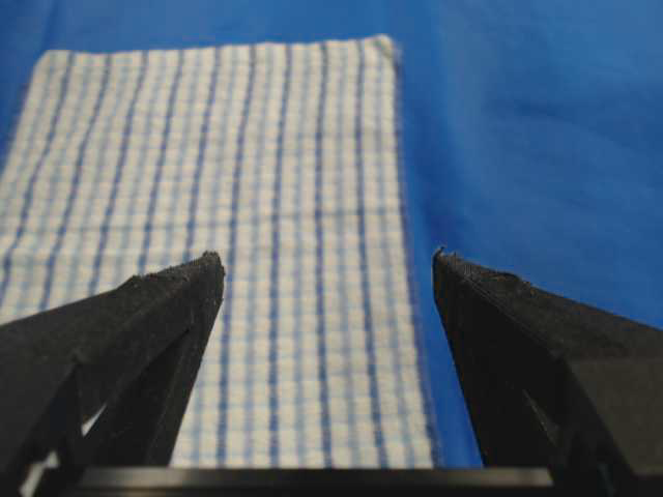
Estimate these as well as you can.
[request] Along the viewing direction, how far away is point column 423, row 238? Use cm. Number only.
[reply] 39.9
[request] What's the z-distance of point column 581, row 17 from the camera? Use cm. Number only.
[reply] 51.0
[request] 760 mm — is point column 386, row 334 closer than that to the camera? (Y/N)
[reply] Y
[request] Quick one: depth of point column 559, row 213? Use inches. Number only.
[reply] 16.1
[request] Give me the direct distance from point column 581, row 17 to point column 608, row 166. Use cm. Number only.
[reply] 14.9
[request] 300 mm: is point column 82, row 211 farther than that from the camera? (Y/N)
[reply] Y
